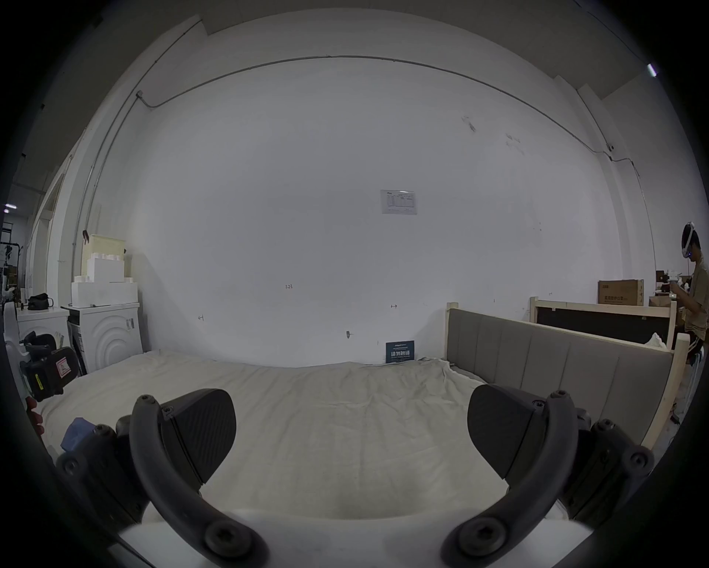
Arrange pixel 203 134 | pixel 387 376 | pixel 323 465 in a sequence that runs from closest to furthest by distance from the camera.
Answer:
pixel 323 465 < pixel 387 376 < pixel 203 134

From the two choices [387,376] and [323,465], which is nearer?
[323,465]

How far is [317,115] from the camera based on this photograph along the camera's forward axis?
1188mm

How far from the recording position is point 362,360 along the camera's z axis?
118.6cm

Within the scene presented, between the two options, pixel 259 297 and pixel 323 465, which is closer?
pixel 323 465

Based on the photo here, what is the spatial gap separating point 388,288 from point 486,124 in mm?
1760

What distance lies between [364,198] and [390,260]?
1.336ft

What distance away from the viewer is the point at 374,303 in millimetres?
1197

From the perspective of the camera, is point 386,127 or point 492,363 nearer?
point 492,363

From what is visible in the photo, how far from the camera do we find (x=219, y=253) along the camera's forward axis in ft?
3.770

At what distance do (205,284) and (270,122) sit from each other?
1.247m

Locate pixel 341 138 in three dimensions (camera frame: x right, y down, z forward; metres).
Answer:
(-0.089, -0.988, 1.196)

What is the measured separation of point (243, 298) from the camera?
3.789 feet

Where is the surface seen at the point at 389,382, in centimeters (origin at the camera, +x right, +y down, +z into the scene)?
(15.3, 44.2, 87.1)

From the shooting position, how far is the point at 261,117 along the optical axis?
1.164 metres

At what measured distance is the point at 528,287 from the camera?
126.1 centimetres

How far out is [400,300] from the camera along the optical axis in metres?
1.205

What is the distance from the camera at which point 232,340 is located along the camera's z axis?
1.144m

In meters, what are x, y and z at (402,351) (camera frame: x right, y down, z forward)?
(0.287, 0.399, 1.200)

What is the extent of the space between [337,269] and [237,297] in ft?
2.093

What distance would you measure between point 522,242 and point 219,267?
2167 mm

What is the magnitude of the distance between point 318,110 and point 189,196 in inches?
45.03

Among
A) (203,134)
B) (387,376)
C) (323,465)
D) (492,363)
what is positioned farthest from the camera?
(203,134)
